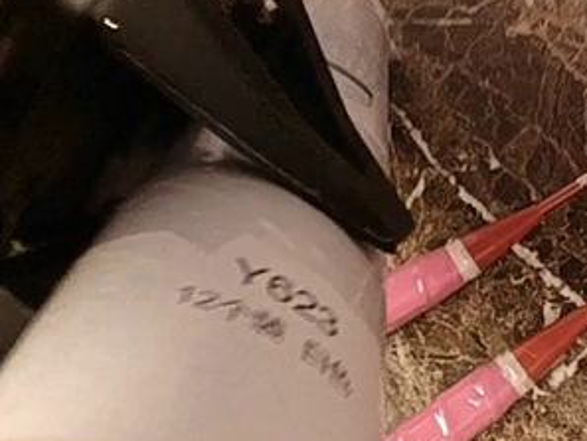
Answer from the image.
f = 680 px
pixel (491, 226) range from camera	33.6cm
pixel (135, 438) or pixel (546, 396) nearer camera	pixel (135, 438)
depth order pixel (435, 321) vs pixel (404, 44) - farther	pixel (404, 44)
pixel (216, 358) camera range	8.7cm
